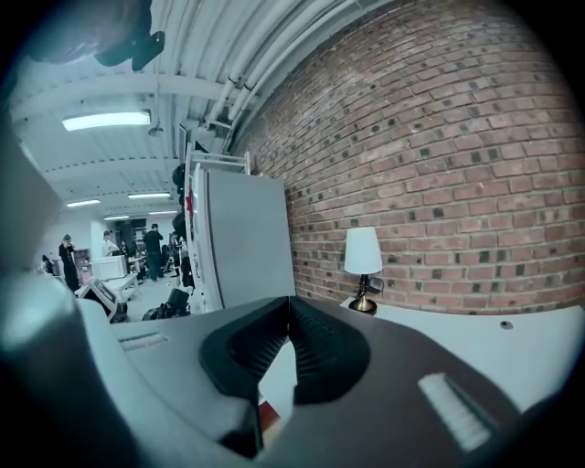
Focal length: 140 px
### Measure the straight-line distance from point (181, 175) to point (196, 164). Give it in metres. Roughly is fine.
About 0.18 metres, straight-line.

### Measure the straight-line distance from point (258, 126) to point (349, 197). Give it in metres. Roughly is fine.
About 1.29 metres, straight-line.

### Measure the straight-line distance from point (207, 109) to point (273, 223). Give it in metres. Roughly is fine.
About 1.93 metres, straight-line.

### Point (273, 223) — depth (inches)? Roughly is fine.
Looks like 33 inches.

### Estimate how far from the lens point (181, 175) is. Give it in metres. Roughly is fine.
Its depth is about 0.94 metres.

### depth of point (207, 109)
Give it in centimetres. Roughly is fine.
It's about 134 centimetres away.

